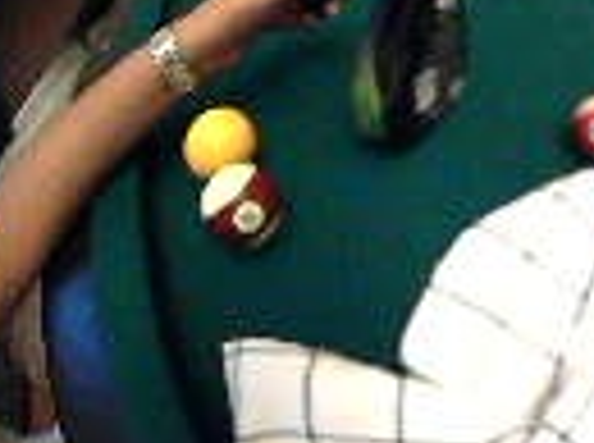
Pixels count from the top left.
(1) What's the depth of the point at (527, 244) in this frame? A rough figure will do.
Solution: approximately 22cm
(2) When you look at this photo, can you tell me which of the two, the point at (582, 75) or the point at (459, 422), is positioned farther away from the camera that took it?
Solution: the point at (582, 75)
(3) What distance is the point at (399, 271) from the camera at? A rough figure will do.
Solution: approximately 24cm
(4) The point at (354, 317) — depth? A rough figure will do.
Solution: approximately 24cm
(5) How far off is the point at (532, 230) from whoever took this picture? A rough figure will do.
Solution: approximately 23cm
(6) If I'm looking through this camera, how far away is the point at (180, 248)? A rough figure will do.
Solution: approximately 31cm
